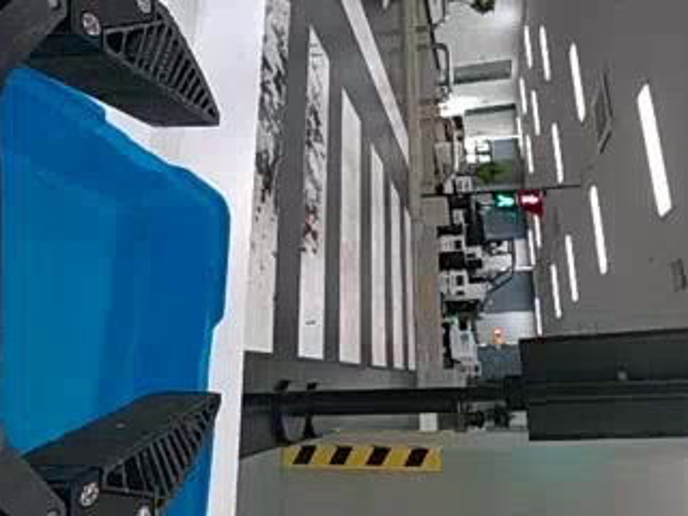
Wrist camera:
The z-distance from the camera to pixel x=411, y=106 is 7.06 m.
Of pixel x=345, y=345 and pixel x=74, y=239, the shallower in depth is pixel x=74, y=239.
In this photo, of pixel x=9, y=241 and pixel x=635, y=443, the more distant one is pixel x=635, y=443.
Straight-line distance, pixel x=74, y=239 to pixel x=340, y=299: 3.04 m.
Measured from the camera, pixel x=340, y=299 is 3.41 m away.
